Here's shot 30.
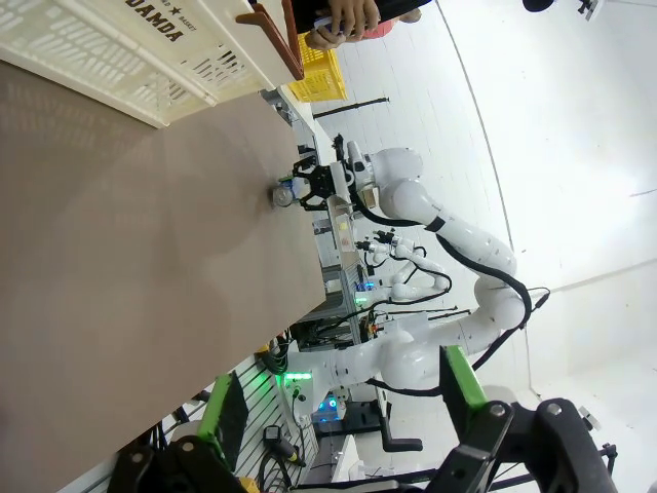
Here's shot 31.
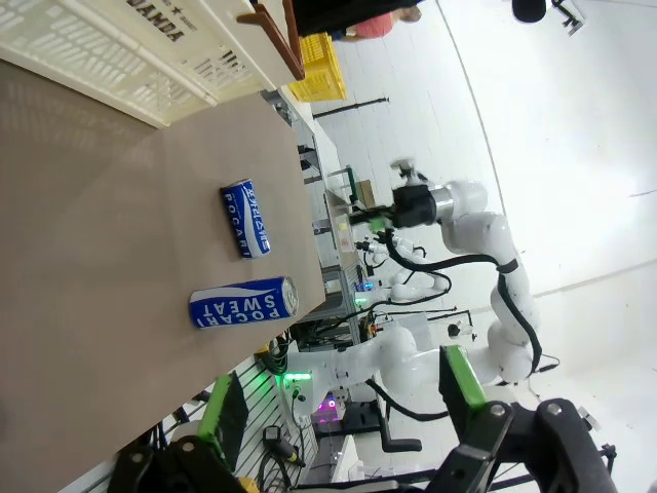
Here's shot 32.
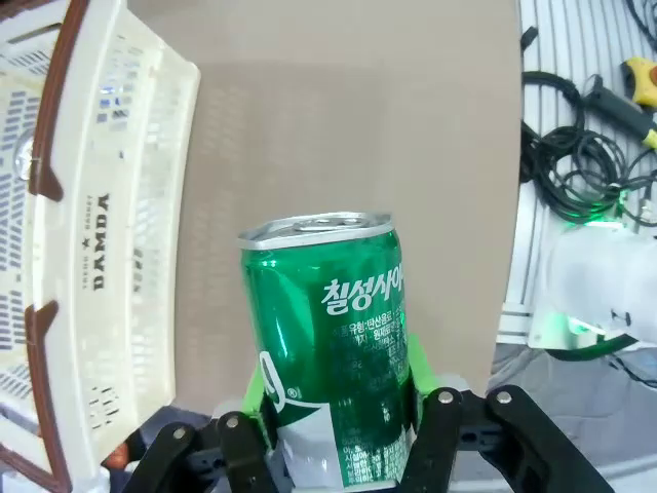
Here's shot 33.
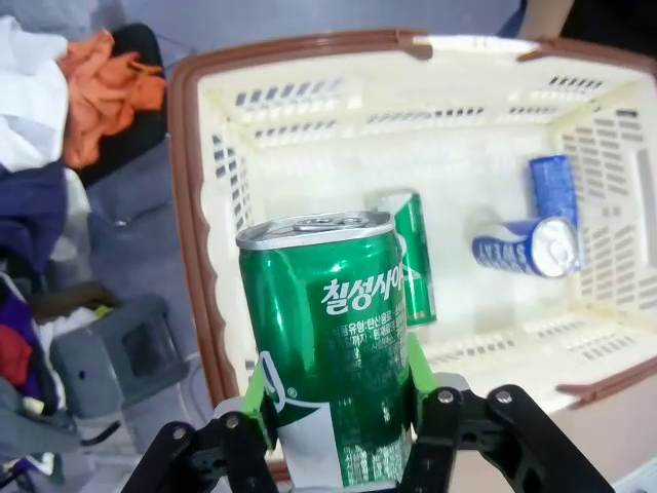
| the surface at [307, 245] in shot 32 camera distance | 9.7 centimeters |
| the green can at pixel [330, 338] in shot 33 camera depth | 10.1 centimeters |
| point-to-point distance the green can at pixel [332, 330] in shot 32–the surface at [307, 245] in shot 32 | 2.4 centimeters |
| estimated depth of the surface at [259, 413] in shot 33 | 10.7 centimeters |
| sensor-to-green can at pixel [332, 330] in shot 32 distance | 10.0 centimeters |
